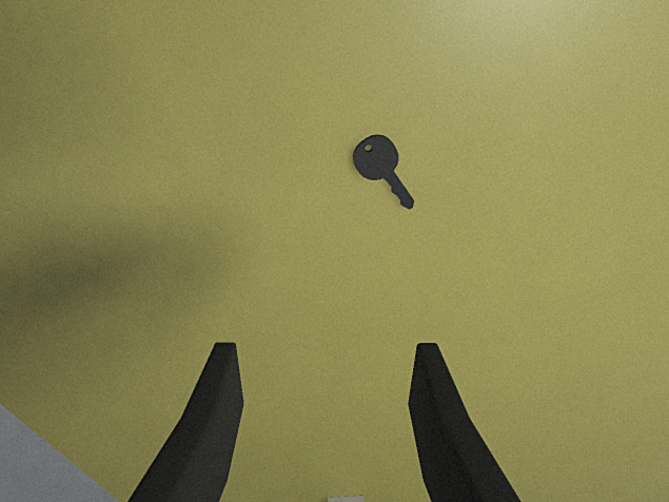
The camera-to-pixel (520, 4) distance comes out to 19.5 centimetres.
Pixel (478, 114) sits 22.0 centimetres from the camera.
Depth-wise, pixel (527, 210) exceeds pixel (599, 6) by 5.4 centimetres.
